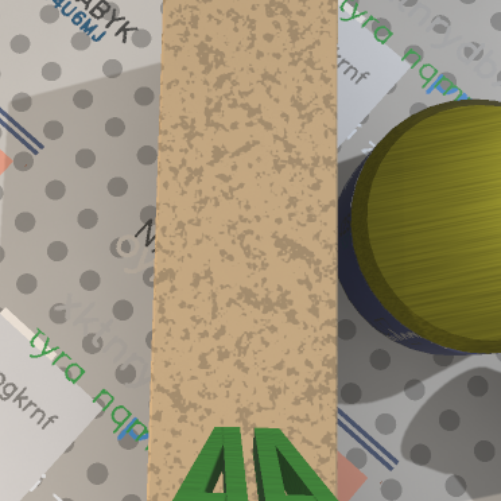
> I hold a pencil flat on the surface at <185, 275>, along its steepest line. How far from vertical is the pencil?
Around 90°.
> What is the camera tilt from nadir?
Around 13°.
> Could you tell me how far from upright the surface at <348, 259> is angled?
Around 0°.
